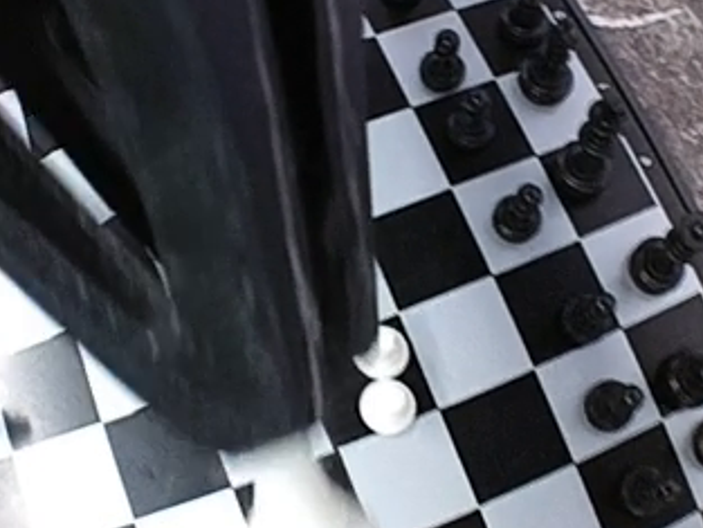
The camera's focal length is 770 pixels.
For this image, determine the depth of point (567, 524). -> about 21.4 cm
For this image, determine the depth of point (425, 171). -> about 24.7 cm
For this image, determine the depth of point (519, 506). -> about 21.6 cm
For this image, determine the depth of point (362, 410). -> about 22.0 cm
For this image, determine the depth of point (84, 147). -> about 8.1 cm
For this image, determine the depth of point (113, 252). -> about 7.3 cm
